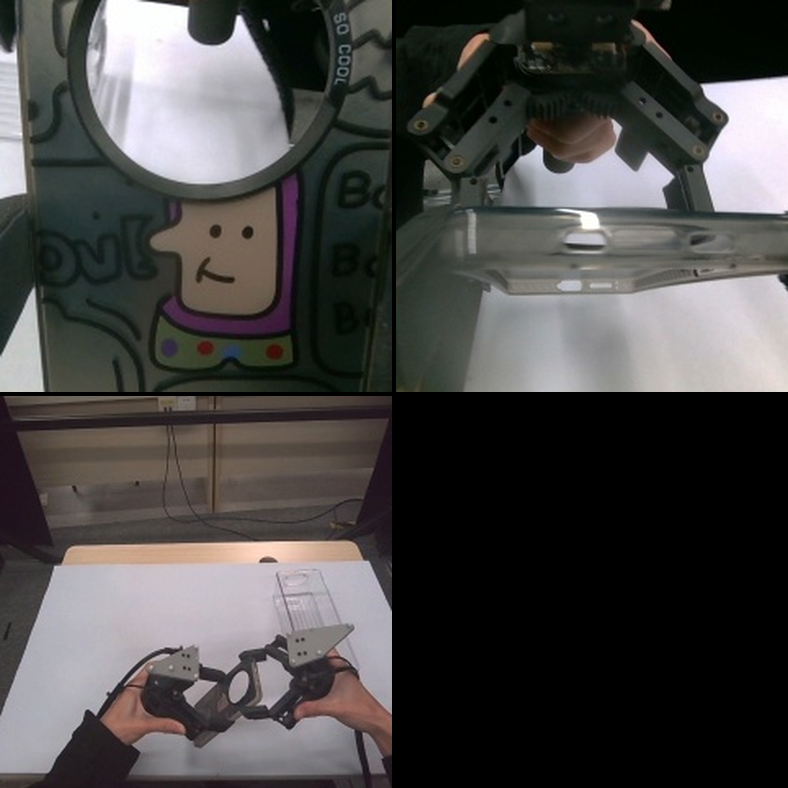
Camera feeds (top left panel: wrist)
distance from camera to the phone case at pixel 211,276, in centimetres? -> 8.5 centimetres
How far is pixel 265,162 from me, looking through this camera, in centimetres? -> 29.6 centimetres
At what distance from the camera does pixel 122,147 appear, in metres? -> 0.278 metres
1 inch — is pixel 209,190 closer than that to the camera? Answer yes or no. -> no
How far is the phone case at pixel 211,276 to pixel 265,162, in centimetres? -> 22.0 centimetres
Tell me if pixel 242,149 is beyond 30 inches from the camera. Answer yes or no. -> no
